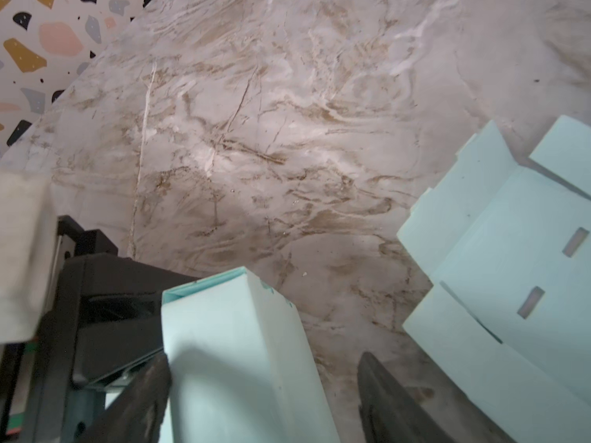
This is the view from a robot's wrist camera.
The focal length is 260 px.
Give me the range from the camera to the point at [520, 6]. 10.1 in
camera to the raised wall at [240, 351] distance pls 3.8 in
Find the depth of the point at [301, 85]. 11.0 in
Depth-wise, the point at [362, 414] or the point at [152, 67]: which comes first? the point at [362, 414]
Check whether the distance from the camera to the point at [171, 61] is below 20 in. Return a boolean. true
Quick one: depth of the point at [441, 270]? 7.4 in
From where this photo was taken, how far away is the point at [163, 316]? 4.1 in
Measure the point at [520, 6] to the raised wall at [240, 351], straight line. 13.7 in
